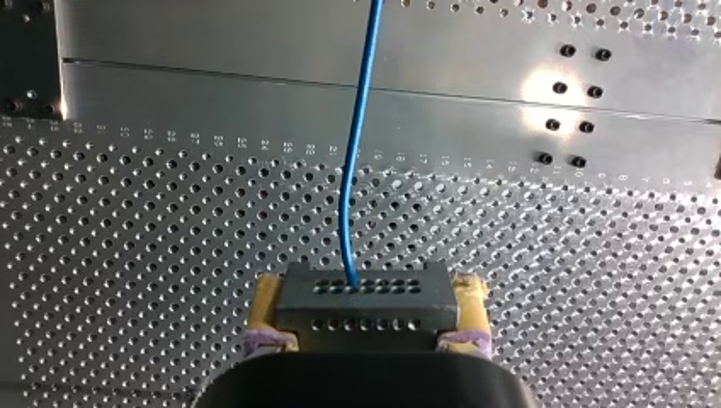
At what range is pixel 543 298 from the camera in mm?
502

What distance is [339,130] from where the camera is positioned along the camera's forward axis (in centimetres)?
44.7

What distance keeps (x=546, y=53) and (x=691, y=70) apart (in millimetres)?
126

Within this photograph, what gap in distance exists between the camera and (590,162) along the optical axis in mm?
460

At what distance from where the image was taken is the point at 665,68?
1.430 feet

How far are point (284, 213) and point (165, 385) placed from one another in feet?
0.729

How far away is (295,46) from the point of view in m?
0.424

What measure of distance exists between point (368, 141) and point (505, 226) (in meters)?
0.152

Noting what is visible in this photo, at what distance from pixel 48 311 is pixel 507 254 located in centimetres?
44.3

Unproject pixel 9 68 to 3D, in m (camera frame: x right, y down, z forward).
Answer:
(-0.291, -0.123, 0.422)

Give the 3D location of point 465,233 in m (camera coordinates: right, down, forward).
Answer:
(0.096, 0.014, 0.478)

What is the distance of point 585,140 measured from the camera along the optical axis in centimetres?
45.4

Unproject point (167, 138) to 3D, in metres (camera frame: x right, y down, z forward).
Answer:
(-0.169, -0.069, 0.445)

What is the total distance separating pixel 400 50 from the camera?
0.427m

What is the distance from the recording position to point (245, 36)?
42.1 cm

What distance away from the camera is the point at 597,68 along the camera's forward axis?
435mm

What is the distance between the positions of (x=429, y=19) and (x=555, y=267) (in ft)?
0.845

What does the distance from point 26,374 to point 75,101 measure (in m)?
0.286
